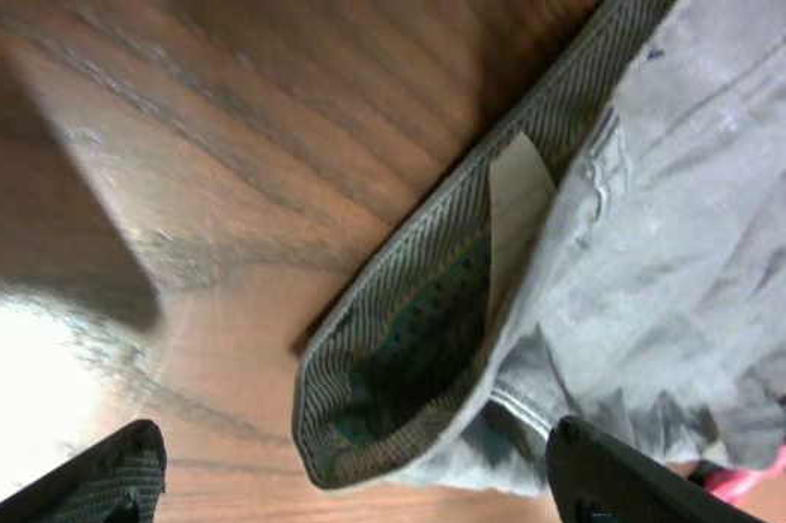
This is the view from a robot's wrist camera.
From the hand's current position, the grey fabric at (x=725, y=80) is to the right.
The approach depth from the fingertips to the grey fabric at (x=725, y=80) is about 8.8 cm.
